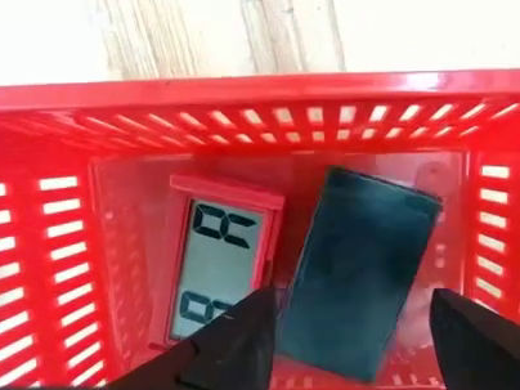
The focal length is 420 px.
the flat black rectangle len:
6.2 centimetres
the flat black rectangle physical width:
3.4 centimetres
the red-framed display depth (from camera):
13.0 centimetres
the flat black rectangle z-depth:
12.5 centimetres
